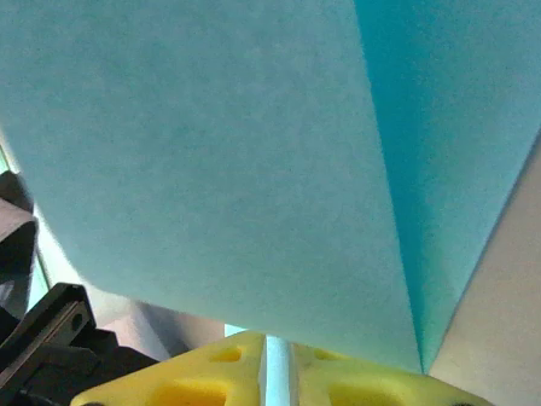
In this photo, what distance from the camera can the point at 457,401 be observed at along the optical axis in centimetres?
6.6

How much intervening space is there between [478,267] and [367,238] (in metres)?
0.01

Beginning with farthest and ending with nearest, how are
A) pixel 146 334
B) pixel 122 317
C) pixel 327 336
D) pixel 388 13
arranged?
pixel 122 317, pixel 146 334, pixel 327 336, pixel 388 13

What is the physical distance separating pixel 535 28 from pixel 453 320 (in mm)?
38

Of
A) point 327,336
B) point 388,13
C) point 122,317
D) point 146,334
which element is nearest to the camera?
point 388,13

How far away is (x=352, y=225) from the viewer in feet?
0.20

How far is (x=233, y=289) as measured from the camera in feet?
0.23

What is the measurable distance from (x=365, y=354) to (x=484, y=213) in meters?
0.03

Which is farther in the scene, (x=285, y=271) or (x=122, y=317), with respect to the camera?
(x=122, y=317)

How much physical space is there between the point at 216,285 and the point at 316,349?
0.02 metres

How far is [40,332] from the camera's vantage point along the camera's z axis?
16.1cm

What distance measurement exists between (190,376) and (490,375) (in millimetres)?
43

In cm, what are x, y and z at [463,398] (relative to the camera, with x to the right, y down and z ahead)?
(2.7, 2.7, 6.7)

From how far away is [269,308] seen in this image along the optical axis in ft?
0.24

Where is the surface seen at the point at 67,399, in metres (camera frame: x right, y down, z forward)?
(-0.056, 0.054, 0.132)

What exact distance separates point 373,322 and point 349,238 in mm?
15

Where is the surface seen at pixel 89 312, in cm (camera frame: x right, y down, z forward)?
(-6.9, 4.2, 18.3)

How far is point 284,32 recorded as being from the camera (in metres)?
0.05

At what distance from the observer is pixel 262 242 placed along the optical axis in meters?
0.07

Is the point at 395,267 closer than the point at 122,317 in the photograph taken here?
Yes

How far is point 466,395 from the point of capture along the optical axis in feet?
0.22

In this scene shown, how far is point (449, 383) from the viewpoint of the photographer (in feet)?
0.23
